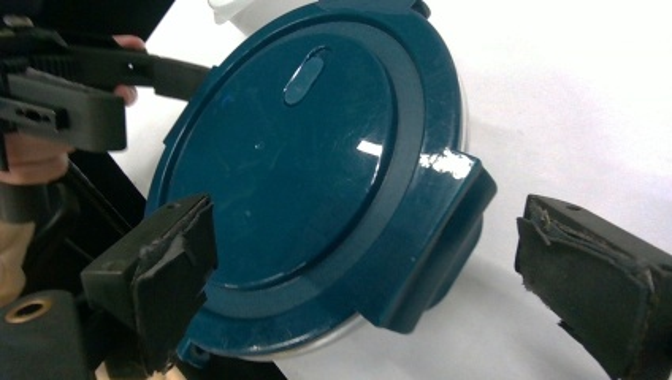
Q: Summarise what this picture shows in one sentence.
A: A round container with a glossy dark teal snap-on lid is seen tilted between black gripper jaws, with a white surface behind it and another black gripper-like device with a person's fingers at the left.
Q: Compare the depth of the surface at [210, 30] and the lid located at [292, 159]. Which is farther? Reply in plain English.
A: I think the surface at [210, 30].
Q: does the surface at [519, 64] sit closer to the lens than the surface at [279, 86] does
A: no
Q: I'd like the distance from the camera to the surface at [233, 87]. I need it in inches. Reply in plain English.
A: Roughly 6.3 inches from the viewpoint.
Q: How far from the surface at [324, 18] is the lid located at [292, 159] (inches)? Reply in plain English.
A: approx 2.7 inches
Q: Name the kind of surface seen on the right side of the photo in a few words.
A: A plain white surface
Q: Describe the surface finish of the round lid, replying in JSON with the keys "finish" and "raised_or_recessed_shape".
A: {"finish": "glossy", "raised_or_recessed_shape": "small elongated oval near the edge of the central panel"}
